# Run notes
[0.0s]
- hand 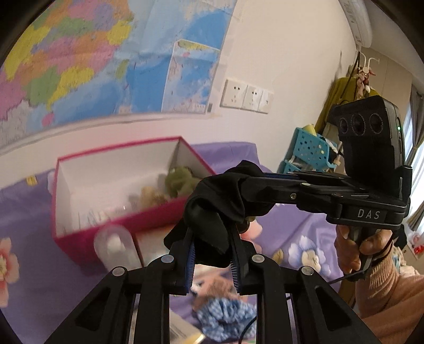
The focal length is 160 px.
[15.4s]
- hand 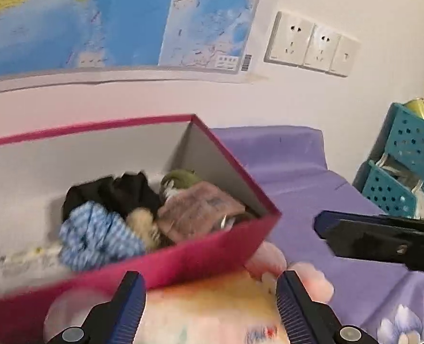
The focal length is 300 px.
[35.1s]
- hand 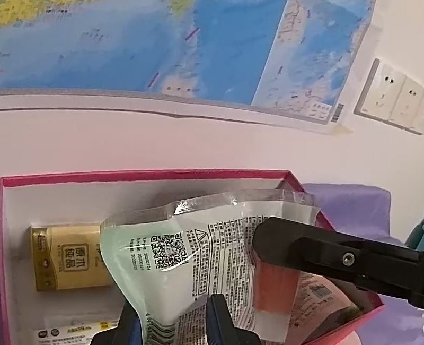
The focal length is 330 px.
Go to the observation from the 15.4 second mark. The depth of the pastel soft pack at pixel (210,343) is one hundred eighty-six millimetres.
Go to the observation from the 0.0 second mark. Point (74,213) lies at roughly two hundred thirty-two millimetres from the camera.
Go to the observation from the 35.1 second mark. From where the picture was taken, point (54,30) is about two hundred twenty-two millimetres away.
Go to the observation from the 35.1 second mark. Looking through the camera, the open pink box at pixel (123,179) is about two hundred fifty-nine millimetres away.
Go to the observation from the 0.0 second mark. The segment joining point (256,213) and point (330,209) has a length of sixty-two millimetres.
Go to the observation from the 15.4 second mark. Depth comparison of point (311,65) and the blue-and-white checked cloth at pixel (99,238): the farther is point (311,65).
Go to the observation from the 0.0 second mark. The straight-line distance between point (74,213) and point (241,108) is five hundred thirty-eight millimetres.
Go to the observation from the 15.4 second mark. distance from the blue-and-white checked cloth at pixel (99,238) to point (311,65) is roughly four hundred fifty-nine millimetres
